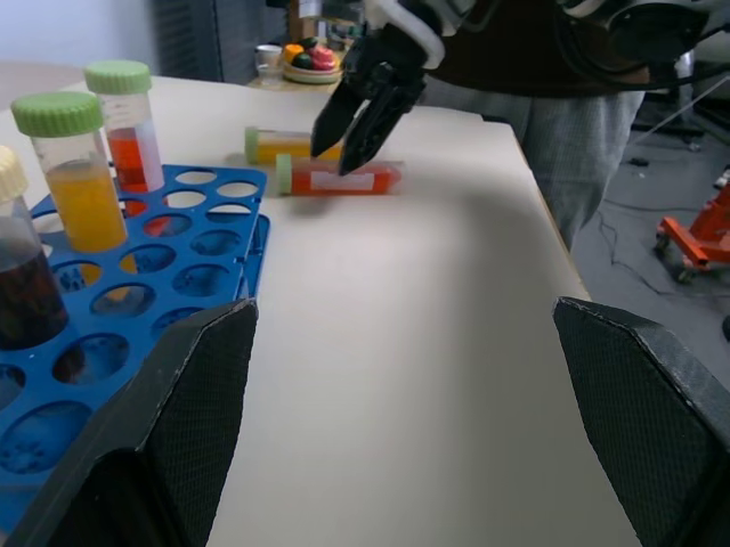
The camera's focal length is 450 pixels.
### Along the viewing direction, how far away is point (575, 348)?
9.1 cm

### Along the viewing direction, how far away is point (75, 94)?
21.5 cm

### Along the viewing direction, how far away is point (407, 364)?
25.0 cm

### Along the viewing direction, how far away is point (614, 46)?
33.5 cm

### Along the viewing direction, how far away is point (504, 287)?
31.7 cm

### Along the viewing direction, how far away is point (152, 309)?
20.5 cm

